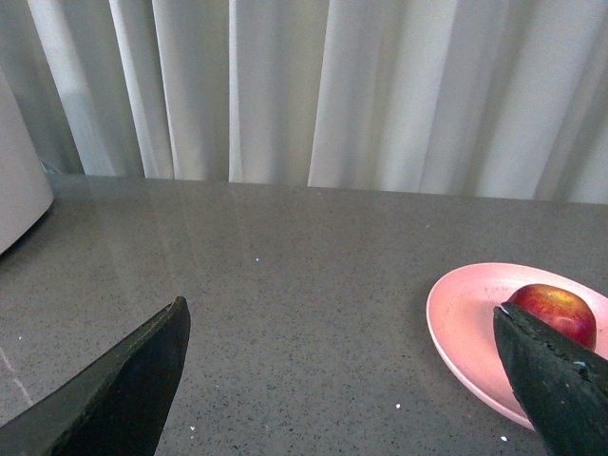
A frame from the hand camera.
how far r the fingers from the apple at (562,309)
(Unit: cm) approx. 34.2 cm
The plate at (465,294) is how far from the camera, in cm? approx. 45.8 cm
Which direction and how far sideways to align the fingertips with the plate at (465,294), in cm? 18.9 cm right
